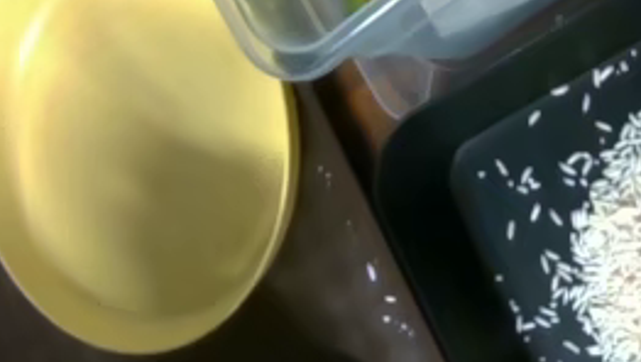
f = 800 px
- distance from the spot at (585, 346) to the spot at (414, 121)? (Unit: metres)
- Around 0.104m, point to point.
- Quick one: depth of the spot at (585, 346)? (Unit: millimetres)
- The camera is 274mm from the spot at (585, 346).
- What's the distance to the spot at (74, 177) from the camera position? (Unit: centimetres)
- Depth: 40.7cm.
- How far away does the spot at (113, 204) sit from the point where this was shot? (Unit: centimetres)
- Somewhere near 39.5cm.
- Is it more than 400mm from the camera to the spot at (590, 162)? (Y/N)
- N.
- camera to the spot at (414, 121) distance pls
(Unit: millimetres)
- Depth: 295mm.
